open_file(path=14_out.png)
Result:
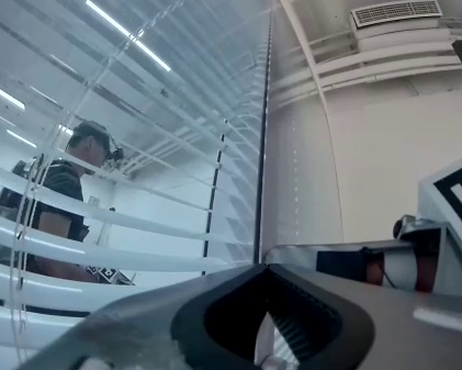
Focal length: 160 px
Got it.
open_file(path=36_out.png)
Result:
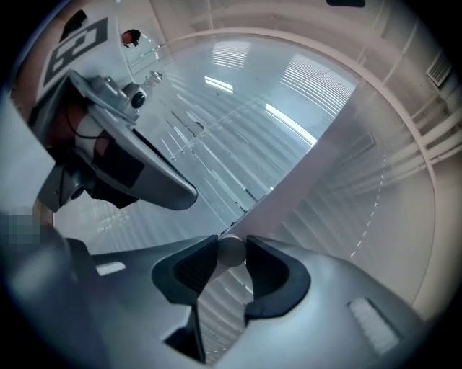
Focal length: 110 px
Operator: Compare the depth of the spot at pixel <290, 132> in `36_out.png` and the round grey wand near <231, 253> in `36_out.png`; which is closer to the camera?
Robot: the round grey wand near <231, 253> in `36_out.png`
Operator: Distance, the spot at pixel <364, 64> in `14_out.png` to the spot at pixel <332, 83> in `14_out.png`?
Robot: about 35.3 cm
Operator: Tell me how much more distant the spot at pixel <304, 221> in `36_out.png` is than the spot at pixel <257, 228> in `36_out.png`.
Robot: about 2.5 cm
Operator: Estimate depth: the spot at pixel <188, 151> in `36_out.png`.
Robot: about 17.8 cm
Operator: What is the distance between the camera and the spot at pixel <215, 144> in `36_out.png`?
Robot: about 17.8 cm
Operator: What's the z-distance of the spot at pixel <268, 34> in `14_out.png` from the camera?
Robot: about 27.5 cm
